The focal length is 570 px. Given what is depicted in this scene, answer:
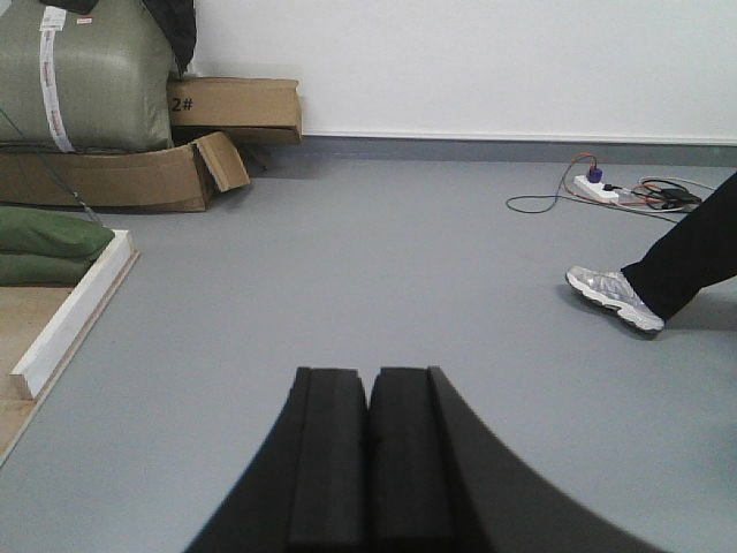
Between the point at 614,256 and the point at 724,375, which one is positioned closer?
the point at 724,375

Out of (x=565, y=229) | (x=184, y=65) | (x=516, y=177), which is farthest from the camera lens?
(x=516, y=177)

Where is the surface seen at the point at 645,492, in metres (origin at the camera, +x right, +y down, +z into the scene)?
(0.552, 0.467, 1.141)

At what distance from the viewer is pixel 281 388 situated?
135.5 centimetres

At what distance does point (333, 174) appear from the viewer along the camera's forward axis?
2.487 m

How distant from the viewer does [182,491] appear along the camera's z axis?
112.8 centimetres

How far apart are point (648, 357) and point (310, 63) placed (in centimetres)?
170.9

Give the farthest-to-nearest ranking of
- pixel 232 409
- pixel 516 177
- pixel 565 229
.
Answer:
pixel 516 177, pixel 565 229, pixel 232 409

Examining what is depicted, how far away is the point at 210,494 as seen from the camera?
44.16 inches

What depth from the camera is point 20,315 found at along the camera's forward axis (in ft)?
5.175

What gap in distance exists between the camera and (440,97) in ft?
8.105

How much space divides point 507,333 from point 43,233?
1329mm

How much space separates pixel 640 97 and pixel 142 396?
2259mm

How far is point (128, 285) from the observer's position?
1737 millimetres

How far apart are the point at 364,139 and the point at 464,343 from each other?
1343 mm

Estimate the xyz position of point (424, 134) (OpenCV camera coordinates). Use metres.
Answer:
(0.257, -0.554, 2.566)

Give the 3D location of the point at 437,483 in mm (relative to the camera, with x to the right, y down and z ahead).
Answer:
(12, 38, 98)

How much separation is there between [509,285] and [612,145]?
119.6 cm

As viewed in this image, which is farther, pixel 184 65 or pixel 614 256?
pixel 184 65

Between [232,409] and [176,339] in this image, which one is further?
[176,339]

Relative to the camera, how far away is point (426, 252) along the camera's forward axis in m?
1.928

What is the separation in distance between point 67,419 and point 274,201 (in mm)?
1179

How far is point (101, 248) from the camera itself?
1710mm
